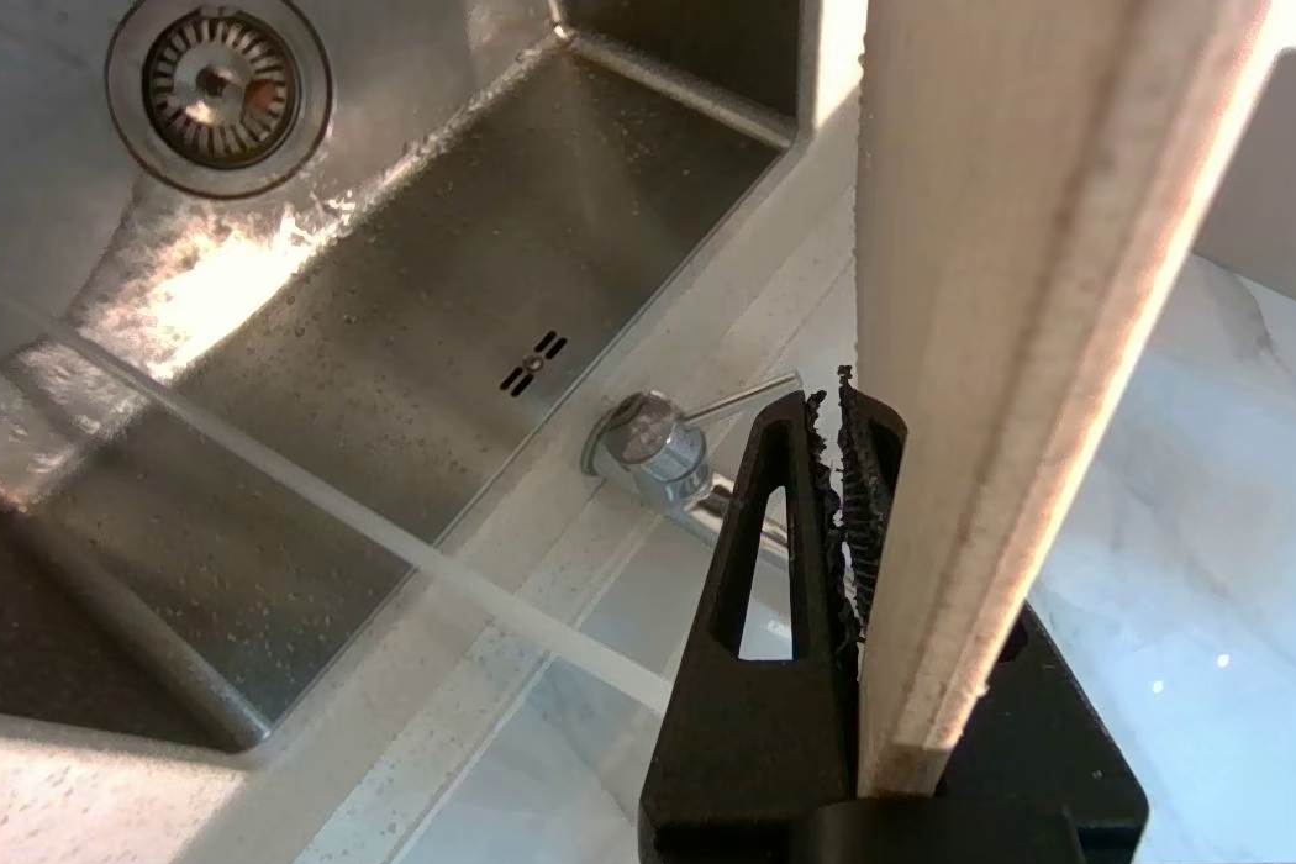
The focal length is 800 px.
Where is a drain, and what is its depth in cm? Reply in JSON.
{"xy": [219, 75], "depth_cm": 41.0}
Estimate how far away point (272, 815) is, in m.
0.410
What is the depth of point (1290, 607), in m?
0.548
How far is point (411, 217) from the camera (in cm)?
52.5
